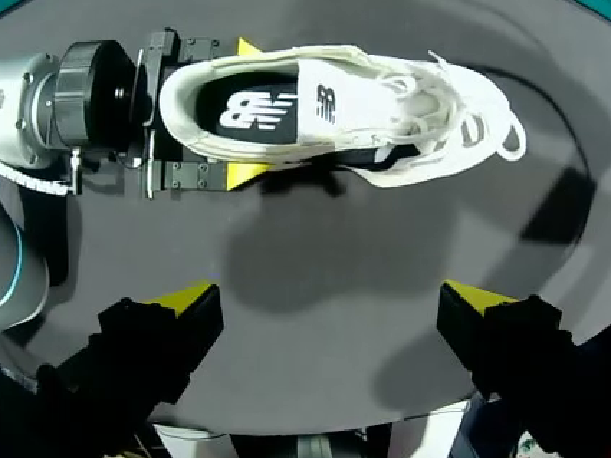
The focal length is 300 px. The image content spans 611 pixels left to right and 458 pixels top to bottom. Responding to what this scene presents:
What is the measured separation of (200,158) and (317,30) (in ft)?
0.536

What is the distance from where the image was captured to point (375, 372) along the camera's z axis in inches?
13.06

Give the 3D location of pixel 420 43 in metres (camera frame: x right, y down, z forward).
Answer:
(0.116, -0.185, 0.250)

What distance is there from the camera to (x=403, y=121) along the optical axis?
179 millimetres

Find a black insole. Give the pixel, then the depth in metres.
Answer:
(260, 111), 0.222 metres

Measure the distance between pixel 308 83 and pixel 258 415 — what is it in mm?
380

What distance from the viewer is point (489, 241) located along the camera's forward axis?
30.2 cm

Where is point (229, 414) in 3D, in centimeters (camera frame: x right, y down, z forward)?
(-10.2, 24.7, 33.8)

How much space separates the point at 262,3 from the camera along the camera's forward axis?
23.5 cm

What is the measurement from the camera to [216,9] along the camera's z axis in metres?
0.234

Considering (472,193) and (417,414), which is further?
(417,414)

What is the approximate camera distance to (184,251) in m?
0.287

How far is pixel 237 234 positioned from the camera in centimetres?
28.6

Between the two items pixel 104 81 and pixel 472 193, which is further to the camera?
pixel 472 193

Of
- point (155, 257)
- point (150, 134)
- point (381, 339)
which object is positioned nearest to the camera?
point (150, 134)

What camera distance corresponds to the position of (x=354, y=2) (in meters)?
0.238

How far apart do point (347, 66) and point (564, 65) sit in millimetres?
355

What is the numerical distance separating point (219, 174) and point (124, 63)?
0.107m
